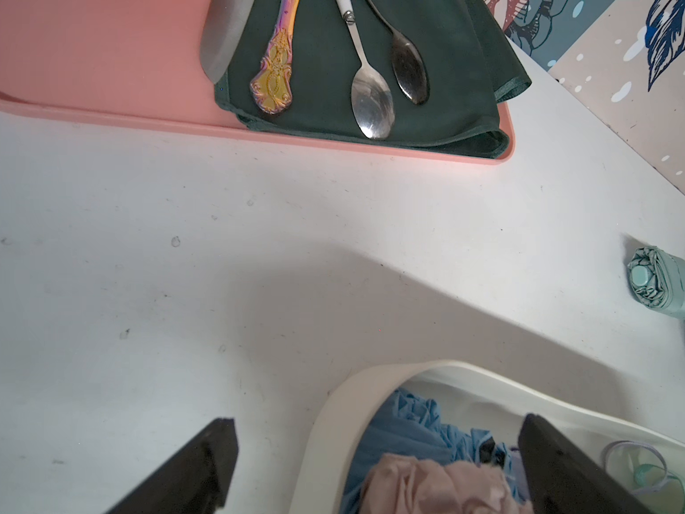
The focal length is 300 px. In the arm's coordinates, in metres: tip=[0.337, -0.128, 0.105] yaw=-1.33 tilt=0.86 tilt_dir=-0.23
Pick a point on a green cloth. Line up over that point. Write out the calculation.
Green cloth: at (669, 285)
Where the gripper would land: (306, 393)
Gap right in the picture: about 0.385 m
Gap up in the picture: about 0.085 m
Picture right, in the arm's axes = (cos(yaw), sin(yaw)) = (cos(-1.33), sin(-1.33)) = (0.238, -0.971)
Picture up, in the arm's axes = (-sin(yaw), cos(yaw)) = (0.971, 0.238)
Move = gap right * picture right + gap up * picture up = 0.385 * (0.238, -0.971) + 0.085 * (0.971, 0.238) = (0.174, -0.354) m
Target = tip + move = (0.337, -0.128) + (0.174, -0.354) = (0.511, -0.482) m
Length of the move = sqrt(0.174^2 + (-0.354)^2) = 0.394 m
Lined up to begin with (within 0.02 m)? 0.394 >= 0.02, so no
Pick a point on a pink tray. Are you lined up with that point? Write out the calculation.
Pink tray: at (60, 60)
Where the gripper would land: (306, 393)
Gap right in the picture: about -0.137 m
Gap up in the picture: about 0.158 m
Picture right, in the arm's axes = (cos(yaw), sin(yaw)) = (cos(-1.33), sin(-1.33)) = (0.238, -0.971)
Picture up, in the arm's axes = (-sin(yaw), cos(yaw)) = (0.971, 0.238)
Move = gap right * picture right + gap up * picture up = -0.137 * (0.238, -0.971) + 0.158 * (0.971, 0.238) = (0.121, 0.171) m
Target = tip + move = (0.337, -0.128) + (0.121, 0.171) = (0.458, 0.043) m
Length of the move = sqrt(0.121^2 + 0.171^2) = 0.209 m
Lined up (within 0.02 m)? 0.209 >= 0.02, so no
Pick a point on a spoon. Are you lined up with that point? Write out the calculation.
Spoon: at (371, 91)
Where the gripper would land: (306, 393)
Gap right in the picture: about 0.034 m
Gap up in the picture: about 0.202 m
Picture right, in the arm's axes = (cos(yaw), sin(yaw)) = (cos(-1.33), sin(-1.33)) = (0.238, -0.971)
Picture up, in the arm's axes = (-sin(yaw), cos(yaw)) = (0.971, 0.238)
Move = gap right * picture right + gap up * picture up = 0.034 * (0.238, -0.971) + 0.202 * (0.971, 0.238) = (0.204, 0.015) m
Target = tip + move = (0.337, -0.128) + (0.204, 0.015) = (0.541, -0.113) m
Length of the move = sqrt(0.204^2 + 0.015^2) = 0.205 m
Lined up (within 0.02 m)? 0.205 >= 0.02, so no
